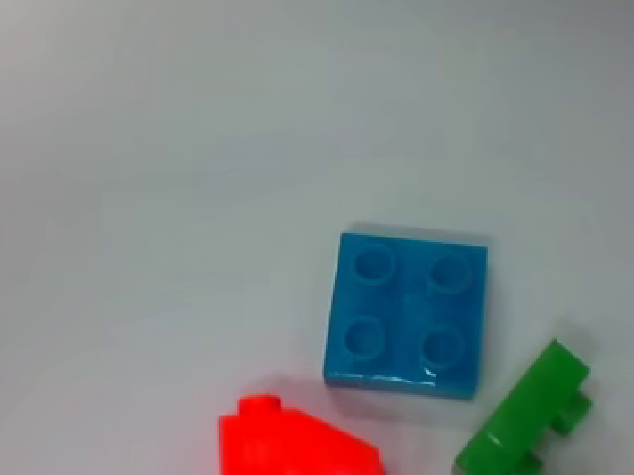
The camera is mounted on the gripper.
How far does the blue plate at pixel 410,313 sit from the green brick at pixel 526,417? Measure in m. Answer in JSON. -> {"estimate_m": 0.031}
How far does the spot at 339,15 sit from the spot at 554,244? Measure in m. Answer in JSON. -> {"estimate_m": 0.074}
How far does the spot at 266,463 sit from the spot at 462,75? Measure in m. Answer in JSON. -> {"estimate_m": 0.099}
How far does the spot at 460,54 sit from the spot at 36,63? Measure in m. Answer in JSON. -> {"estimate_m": 0.099}
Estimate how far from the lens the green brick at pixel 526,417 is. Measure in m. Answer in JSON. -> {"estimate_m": 0.207}
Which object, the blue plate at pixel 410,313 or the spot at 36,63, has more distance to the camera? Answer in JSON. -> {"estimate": "spot at 36,63"}
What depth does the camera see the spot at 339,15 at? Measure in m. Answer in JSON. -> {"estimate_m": 0.253}
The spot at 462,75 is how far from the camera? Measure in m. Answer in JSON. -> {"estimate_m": 0.245}
